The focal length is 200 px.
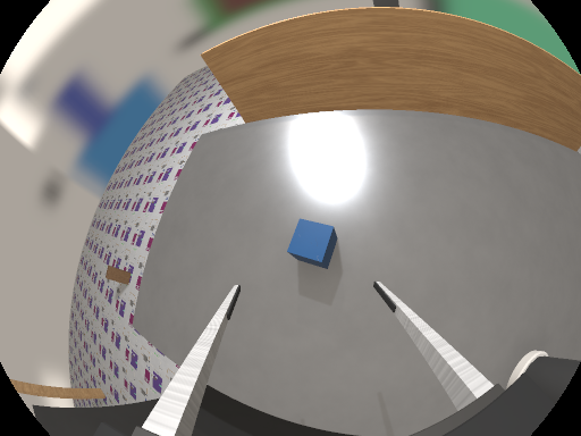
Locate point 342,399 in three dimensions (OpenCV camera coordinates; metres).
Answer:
(0.064, 0.223, 0.172)

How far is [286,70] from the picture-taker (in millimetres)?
492

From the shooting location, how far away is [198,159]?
0.461m

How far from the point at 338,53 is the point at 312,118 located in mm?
250

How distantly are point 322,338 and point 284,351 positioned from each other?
0.054 m

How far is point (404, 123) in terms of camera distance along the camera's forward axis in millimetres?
308

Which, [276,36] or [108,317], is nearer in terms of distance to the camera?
[276,36]

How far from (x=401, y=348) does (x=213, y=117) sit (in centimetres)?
254.9

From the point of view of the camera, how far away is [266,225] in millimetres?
311

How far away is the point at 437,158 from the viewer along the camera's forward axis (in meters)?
0.260

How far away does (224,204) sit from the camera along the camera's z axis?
1.180 ft

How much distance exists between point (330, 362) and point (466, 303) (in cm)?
18.9

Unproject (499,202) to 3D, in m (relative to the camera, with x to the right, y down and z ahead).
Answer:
(0.327, -0.024, 0.192)

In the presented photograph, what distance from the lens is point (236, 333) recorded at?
252 mm

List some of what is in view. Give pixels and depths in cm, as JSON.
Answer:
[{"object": "cube", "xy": [313, 243], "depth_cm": 22.7}]

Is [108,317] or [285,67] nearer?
[285,67]

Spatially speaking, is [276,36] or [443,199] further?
[276,36]

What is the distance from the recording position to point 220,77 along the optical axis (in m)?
0.535
